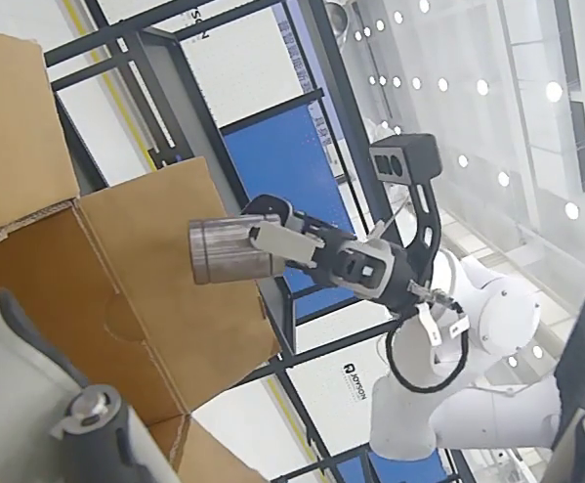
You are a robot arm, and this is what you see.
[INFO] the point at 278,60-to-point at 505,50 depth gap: 303 cm
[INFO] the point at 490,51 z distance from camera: 623 cm
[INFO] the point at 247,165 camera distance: 299 cm
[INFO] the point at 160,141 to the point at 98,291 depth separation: 251 cm
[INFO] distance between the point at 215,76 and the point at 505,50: 461 cm
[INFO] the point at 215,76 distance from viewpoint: 287 cm
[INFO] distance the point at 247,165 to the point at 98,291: 261 cm
